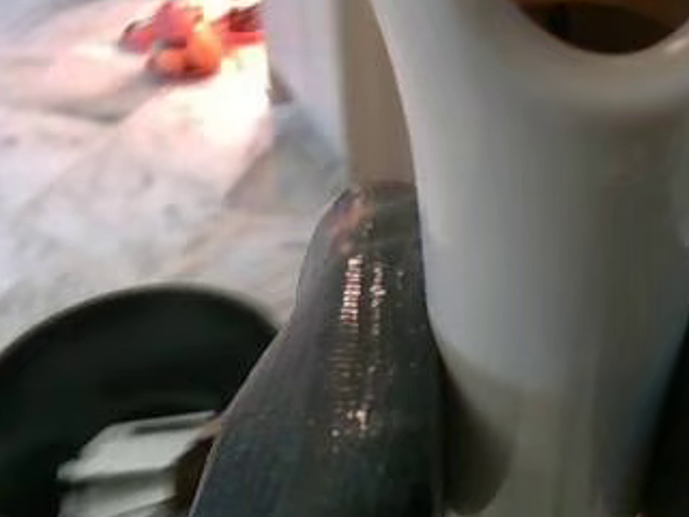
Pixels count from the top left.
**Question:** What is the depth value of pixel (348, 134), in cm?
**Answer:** 135.5 centimetres

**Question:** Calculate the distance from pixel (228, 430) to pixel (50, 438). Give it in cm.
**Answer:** 87.6 centimetres

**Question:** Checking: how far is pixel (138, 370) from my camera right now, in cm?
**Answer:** 94.3 centimetres

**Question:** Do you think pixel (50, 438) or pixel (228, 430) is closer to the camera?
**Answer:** pixel (228, 430)

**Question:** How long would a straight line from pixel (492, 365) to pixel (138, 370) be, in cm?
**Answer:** 90.9 centimetres

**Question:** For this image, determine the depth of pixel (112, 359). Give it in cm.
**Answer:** 92.6 centimetres

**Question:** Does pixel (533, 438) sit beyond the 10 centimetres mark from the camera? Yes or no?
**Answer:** no

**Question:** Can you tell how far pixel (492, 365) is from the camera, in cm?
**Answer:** 6.6 centimetres

